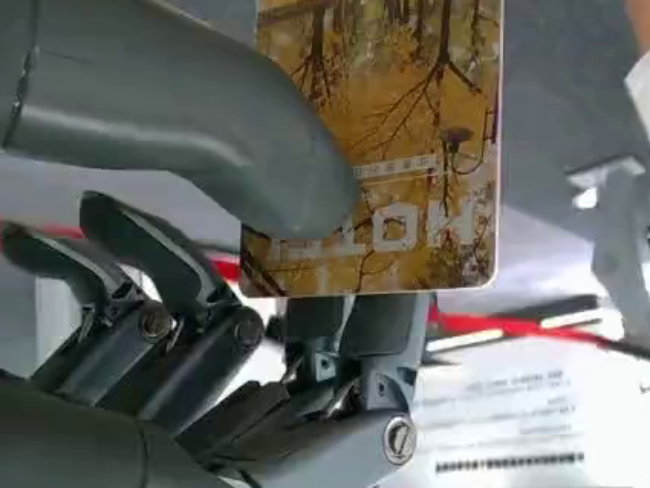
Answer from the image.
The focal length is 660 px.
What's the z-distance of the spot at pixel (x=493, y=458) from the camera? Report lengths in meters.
7.350 m
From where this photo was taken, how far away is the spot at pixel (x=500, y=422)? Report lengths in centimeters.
736.8 cm
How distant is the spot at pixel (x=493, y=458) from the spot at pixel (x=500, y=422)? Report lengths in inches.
16.3 in
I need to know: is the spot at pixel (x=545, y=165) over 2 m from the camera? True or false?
true
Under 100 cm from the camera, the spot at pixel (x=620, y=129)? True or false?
false
